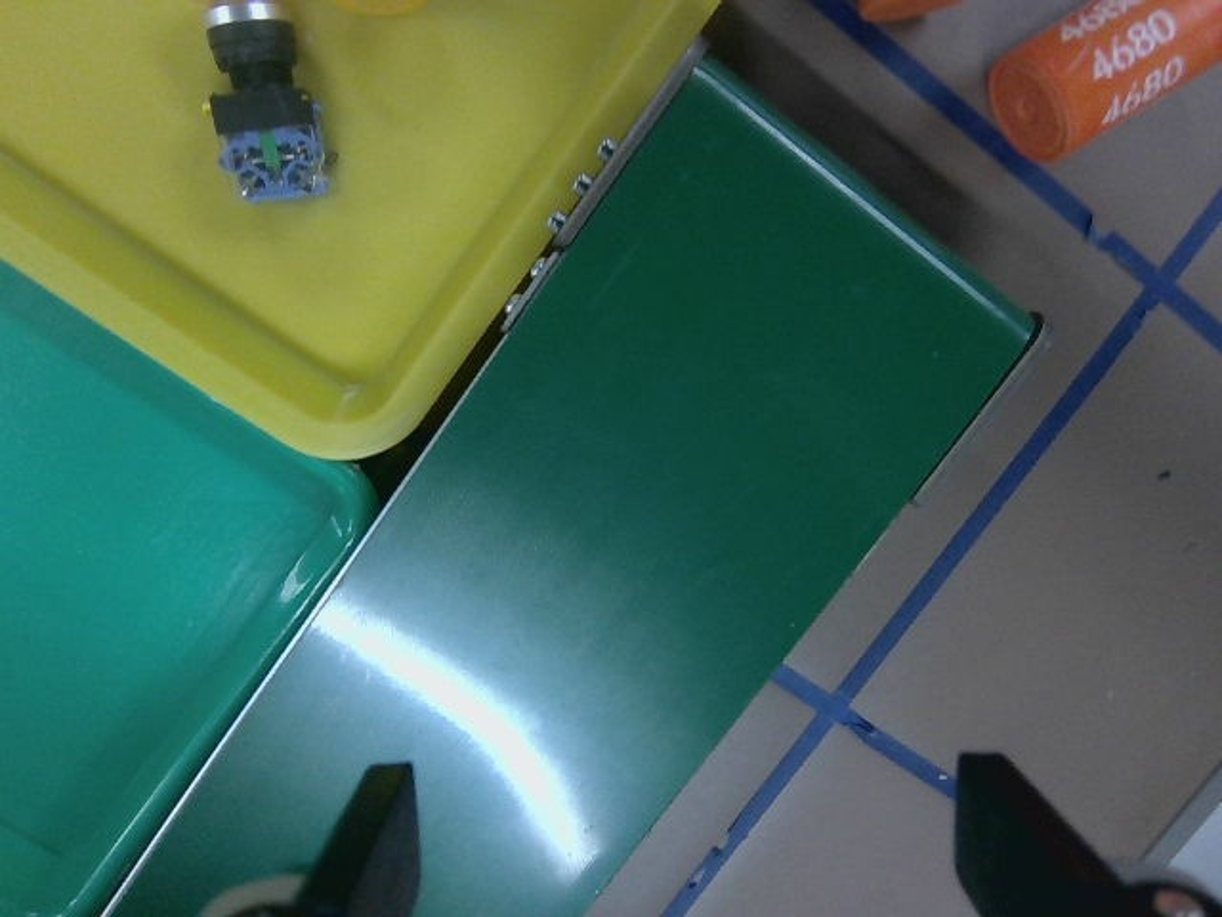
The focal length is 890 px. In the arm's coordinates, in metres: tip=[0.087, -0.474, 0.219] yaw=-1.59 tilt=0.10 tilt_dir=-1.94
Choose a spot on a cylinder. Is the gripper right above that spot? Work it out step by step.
Cylinder: pixel (1093, 71)
Where the gripper would land: (609, 559)
Gap right in the picture ≈ 0.190 m
Gap up in the picture ≈ 0.173 m
Picture right, in the arm's axes = (cos(yaw), sin(yaw)) = (cos(-1.59), sin(-1.59)) = (-0.019, -1.000)
Picture up, in the arm's axes = (-sin(yaw), cos(yaw)) = (1.000, -0.019)
Move = gap right · picture right + gap up · picture up = 0.190 · (-0.019, -1.000) + 0.173 · (1.000, -0.019) = (0.169, -0.193) m
Target = tip + move = (0.087, -0.474) + (0.169, -0.193) = (0.256, -0.667) m
Distance to move = √(0.169² + (-0.193)²) = 0.257 m
Lined up (within 0.02 m)? 0.257 ≥ 0.02, so no
